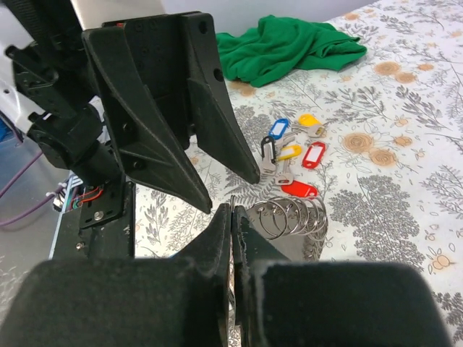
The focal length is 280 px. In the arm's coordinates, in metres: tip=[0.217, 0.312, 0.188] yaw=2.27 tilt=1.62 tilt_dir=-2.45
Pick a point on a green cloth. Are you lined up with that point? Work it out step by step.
Green cloth: pixel (259, 57)
Where the gripper would land, going straight down: (284, 314)
Offset right in the image ≈ 0.010 m, after correcting for the viewing angle (in raw pixels, the point is left of the landing spot)
Offset up in the image ≈ 0.429 m
Image right, in the arm's axes = (cos(yaw), sin(yaw)) = (cos(2.27), sin(2.27)) = (-0.644, 0.765)
Image up, in the arm's axes = (-sin(yaw), cos(yaw)) = (-0.765, -0.644)
Move = offset right × image right + offset up × image up = 0.010 × (-0.644, 0.765) + 0.429 × (-0.765, -0.644) = (-0.335, -0.269) m
New position = tip + move = (0.217, 0.312) + (-0.335, -0.269) = (-0.118, 0.043) m
Distance to move = √((-0.335)² + (-0.269)²) = 0.430 m
Lined up (within 0.02 m)? 0.430 ≥ 0.02, so no
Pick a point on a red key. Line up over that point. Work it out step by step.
Red key: pixel (299, 189)
Where the gripper would land, going straight down: (284, 314)
Offset right in the image ≈ 0.036 m
Offset up in the image ≈ 0.147 m
Image right, in the arm's axes = (cos(yaw), sin(yaw)) = (cos(2.27), sin(2.27)) = (-0.644, 0.765)
Image up, in the arm's axes = (-sin(yaw), cos(yaw)) = (-0.765, -0.644)
Move = offset right × image right + offset up × image up = 0.036 × (-0.644, 0.765) + 0.147 × (-0.765, -0.644) = (-0.136, -0.067) m
New position = tip + move = (0.217, 0.312) + (-0.136, -0.067) = (0.081, 0.245) m
Distance to move = √((-0.136)² + (-0.067)²) = 0.152 m
Lined up to begin with (within 0.02 m)? 0.152 ≥ 0.02, so no
